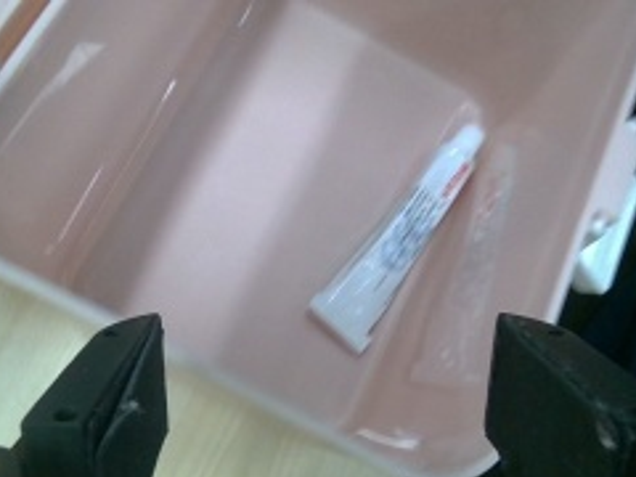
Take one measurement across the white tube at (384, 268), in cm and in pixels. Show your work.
Actual size ≈ 11.0 cm
Endpoints: (333, 330), (472, 163)
Apparent size = √((472 - 333)² + (330 - 163)²) = 217 px
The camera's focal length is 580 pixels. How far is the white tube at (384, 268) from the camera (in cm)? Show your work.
Depth = focal length × actual size / apparent size = 580 × 11.0 / 217 = 29.4 cm
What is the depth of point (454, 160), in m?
0.285
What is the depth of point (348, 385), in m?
0.274
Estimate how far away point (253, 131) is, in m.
0.287
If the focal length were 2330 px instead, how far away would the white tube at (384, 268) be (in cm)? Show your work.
Depth = focal length × actual size / apparent size = 2330 × 11.0 / 217 = 118.1 cm
